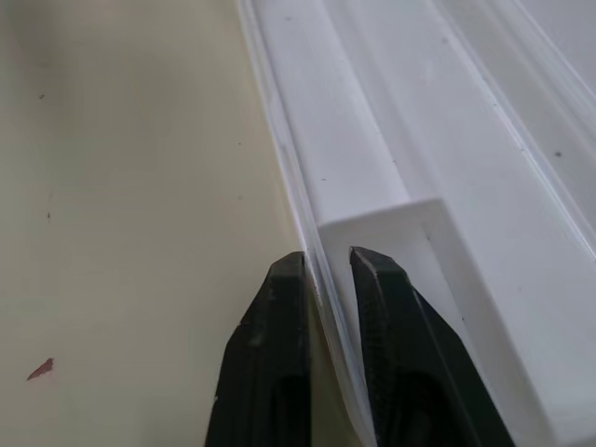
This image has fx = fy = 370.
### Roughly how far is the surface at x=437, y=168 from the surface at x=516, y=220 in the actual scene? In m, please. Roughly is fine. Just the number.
0.03

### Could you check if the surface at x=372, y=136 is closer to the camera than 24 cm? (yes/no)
Yes.

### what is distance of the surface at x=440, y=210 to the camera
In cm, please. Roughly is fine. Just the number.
11

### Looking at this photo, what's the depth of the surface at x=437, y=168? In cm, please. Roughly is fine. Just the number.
12

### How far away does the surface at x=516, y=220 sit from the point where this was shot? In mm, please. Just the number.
110

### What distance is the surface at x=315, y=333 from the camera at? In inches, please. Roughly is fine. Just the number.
4

